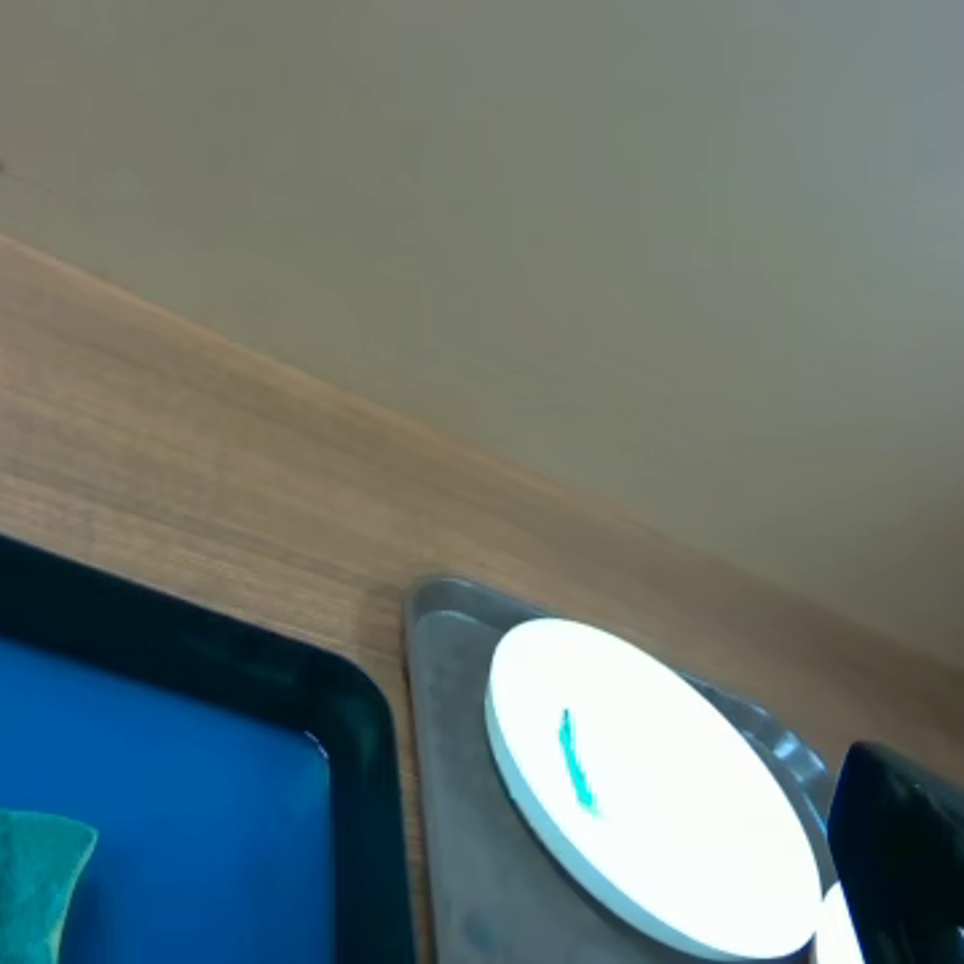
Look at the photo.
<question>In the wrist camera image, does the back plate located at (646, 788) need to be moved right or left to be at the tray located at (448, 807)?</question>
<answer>Left.</answer>
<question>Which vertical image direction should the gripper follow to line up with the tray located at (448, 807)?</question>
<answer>Down.</answer>
